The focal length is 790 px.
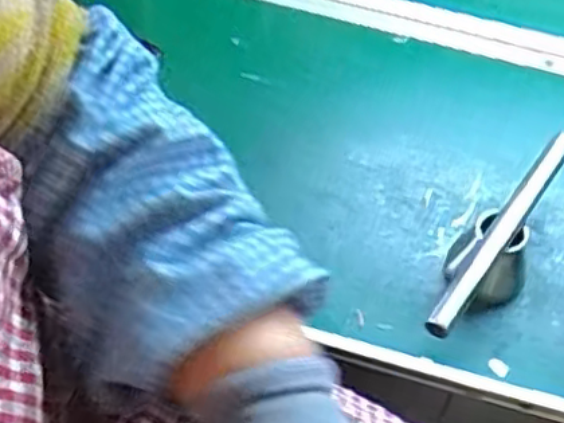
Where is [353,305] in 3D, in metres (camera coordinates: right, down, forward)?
(0.055, 0.071, 0.586)

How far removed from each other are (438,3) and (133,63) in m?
0.485

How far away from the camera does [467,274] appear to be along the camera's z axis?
0.529m

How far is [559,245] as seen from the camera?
2.023 ft

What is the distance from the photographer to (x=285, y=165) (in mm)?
672

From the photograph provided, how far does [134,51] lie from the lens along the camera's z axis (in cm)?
37.7

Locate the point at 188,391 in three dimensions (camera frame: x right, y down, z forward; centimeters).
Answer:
(-3.5, 6.9, 30.0)

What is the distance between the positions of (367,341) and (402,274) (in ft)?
0.213

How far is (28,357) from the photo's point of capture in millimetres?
320

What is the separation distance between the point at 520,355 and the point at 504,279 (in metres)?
0.060

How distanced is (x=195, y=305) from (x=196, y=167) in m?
0.078

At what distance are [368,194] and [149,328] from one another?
37.5cm

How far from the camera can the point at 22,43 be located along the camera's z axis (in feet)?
1.099

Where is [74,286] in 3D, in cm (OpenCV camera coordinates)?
(-8.5, 3.2, 33.4)

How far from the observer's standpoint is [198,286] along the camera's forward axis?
30.7 cm

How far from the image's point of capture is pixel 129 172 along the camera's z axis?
33.8 centimetres

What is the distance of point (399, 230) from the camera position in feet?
2.052

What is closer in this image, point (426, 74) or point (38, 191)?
point (38, 191)

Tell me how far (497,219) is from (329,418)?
0.988ft
